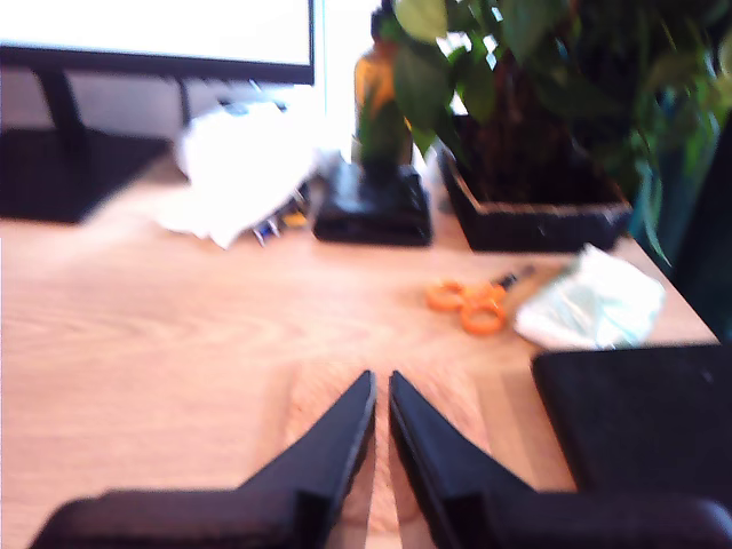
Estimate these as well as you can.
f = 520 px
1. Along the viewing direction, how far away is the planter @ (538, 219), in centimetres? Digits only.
39.4
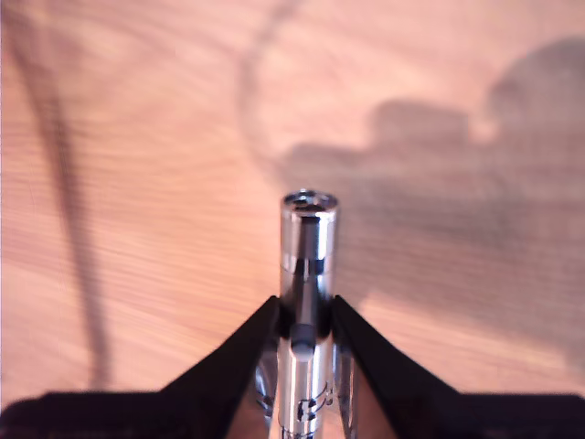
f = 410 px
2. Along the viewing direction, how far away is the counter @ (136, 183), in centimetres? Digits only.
17.5
